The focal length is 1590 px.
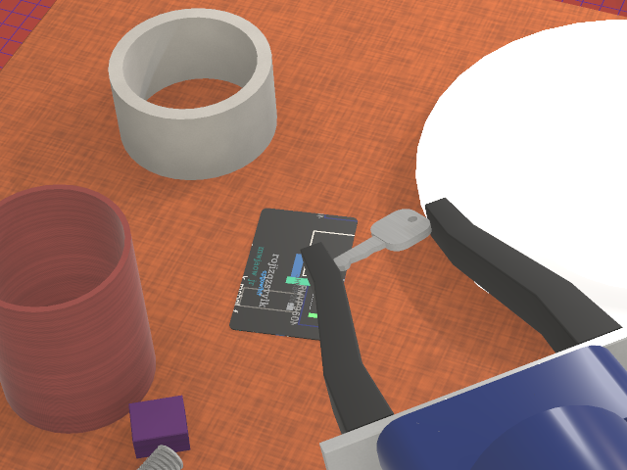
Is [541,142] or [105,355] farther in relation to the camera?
[541,142]

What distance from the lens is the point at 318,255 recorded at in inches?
24.32

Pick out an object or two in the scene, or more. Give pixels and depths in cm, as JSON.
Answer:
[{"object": "card", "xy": [282, 274], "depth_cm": 84.6}]

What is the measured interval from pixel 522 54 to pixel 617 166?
93mm

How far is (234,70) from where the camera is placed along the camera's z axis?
0.94 meters

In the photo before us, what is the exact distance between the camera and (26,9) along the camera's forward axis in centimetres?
245.2

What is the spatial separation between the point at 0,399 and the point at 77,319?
0.10m

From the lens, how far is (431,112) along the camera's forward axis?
893 millimetres

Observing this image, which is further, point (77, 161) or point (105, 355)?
point (77, 161)

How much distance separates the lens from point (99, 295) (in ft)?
2.37

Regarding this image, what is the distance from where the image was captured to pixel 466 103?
0.90 metres

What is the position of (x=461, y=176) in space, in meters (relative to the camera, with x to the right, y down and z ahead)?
(0.081, -0.032, 0.871)

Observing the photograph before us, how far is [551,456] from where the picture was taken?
1.525 ft

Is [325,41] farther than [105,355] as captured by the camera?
Yes

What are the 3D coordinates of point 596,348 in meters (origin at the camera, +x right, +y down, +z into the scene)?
(0.094, 0.038, 0.530)

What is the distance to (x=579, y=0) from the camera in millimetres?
2406

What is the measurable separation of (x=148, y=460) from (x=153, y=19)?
287 mm

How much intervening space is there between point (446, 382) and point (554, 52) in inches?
9.28
